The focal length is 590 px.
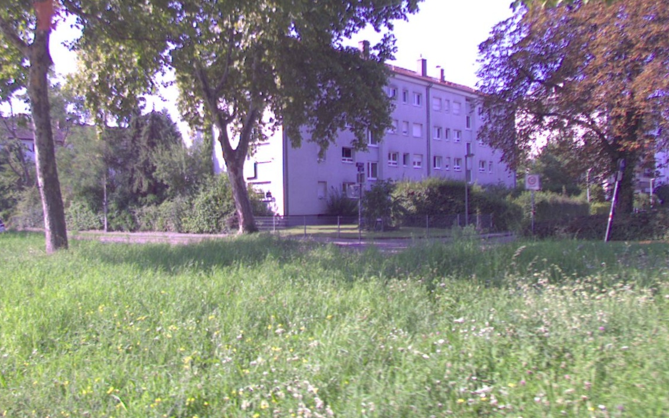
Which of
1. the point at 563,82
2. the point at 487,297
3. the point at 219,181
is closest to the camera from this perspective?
the point at 487,297

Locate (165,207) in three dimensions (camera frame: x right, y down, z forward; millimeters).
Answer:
(-12499, -120, 42750)

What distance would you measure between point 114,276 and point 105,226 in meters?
43.3

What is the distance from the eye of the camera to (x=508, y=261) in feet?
27.1

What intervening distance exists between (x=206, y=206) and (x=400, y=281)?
3354 centimetres

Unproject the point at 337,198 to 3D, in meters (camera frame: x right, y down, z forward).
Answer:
(0.19, -0.80, 45.89)

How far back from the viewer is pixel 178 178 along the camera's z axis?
4115 cm

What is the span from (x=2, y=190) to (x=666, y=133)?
7171 cm

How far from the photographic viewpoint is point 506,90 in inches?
978

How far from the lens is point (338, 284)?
6760 millimetres

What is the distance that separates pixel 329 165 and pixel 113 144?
1733 centimetres

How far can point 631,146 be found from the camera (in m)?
24.6

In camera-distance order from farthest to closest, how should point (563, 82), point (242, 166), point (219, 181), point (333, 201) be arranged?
1. point (333, 201)
2. point (219, 181)
3. point (242, 166)
4. point (563, 82)

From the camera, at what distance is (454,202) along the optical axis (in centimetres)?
3821

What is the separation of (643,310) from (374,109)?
26.5m

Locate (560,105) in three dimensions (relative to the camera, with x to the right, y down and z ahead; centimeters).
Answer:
(869, -388, 2332)

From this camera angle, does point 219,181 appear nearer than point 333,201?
Yes

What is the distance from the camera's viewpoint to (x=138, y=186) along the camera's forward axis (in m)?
44.1

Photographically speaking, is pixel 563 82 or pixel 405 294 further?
pixel 563 82

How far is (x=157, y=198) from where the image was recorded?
1732 inches

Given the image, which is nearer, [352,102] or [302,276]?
[302,276]

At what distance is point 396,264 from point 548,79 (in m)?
19.1

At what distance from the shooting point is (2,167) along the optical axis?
6813cm
